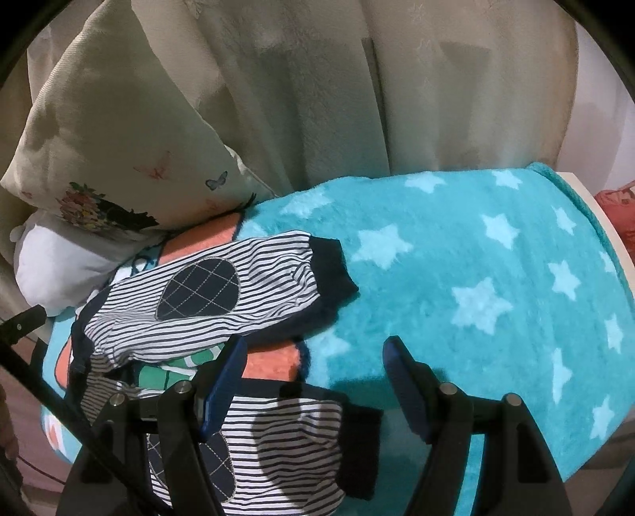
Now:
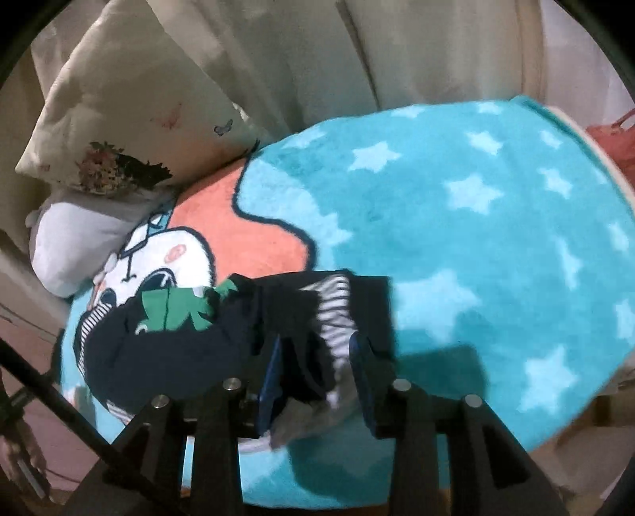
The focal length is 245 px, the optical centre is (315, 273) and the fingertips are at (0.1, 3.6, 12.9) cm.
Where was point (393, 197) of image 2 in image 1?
[398, 301]
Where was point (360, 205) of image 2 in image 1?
[361, 311]
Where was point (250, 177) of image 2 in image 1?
[242, 243]
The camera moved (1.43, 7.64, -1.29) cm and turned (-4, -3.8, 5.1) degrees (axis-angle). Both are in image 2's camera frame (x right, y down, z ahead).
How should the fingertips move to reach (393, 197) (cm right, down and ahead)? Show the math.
Same point in image 1: (398, 301)
Lens distortion: too large to triangulate
Depth by eye ≈ 21.4 cm
Right of the camera ≈ 7.4 cm
Down from the camera ≈ -7.2 cm
From the fingertips = (right, down, depth) − fingertips = (7.4, -7.2, 21.4) − (0.1, 3.6, 12.9) = (7.3, -10.8, 8.5) cm
If I closed now, would that point be between the fingertips? no
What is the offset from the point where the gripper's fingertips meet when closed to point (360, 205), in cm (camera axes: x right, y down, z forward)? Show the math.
Same point in image 1: (361, 311)
Lens distortion: small
Corrected for the turn = (361, 311) rotated by (4, 3.8, -5.1) degrees = (380, 289)
Parallax in y = 289 − 205 = 84 px
Pixels from centre = 289 − 273 = 16 px
Depth = (focal length × move down − pixels from centre × move ahead) ÷ parallax = (245 × 7.64 − 16 × (-1.29)) ÷ 84 = (1871.8 − (-20.64)) ÷ 84 = 1892.44 ÷ 84 = 22.5 cm
Right of the camera ≈ 4.3 cm
Down from the camera ≈ -6.5 cm
From the fingertips = (right, down, depth) − fingertips = (4.3, -6.5, 22.5) − (0.1, 3.6, 12.9) = (4.2, -10.1, 9.6) cm
If I closed now, would that point be between the fingertips? no
